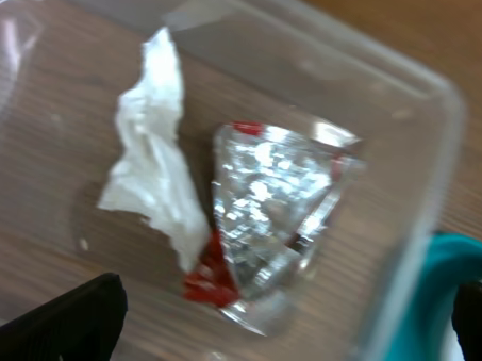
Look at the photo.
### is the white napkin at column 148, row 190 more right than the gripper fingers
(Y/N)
N.

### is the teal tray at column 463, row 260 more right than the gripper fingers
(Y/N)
Y.

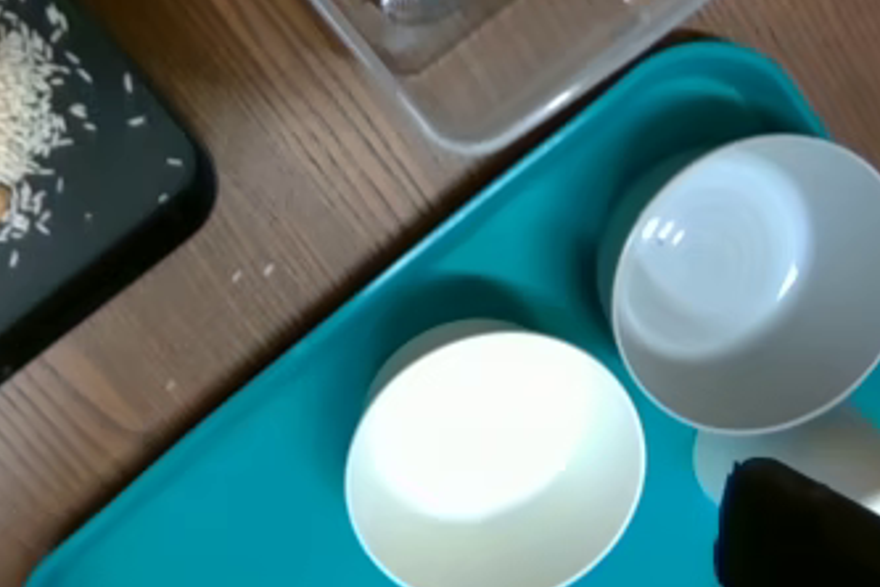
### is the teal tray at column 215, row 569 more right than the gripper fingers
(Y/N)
N.

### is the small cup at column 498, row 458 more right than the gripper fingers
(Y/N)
Y.

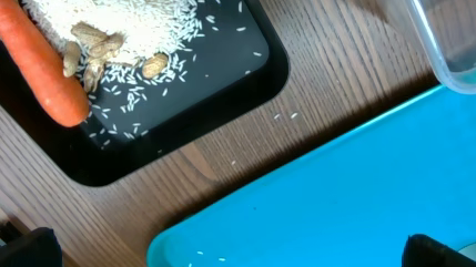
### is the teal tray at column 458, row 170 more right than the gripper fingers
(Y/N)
Y.

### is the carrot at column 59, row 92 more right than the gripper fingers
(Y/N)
N.

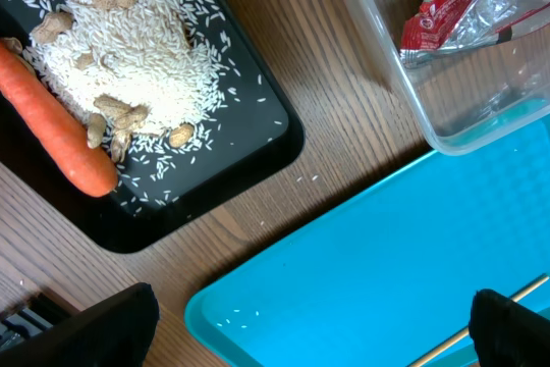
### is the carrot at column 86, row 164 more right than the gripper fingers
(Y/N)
N.

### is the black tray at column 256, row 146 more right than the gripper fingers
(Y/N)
N.

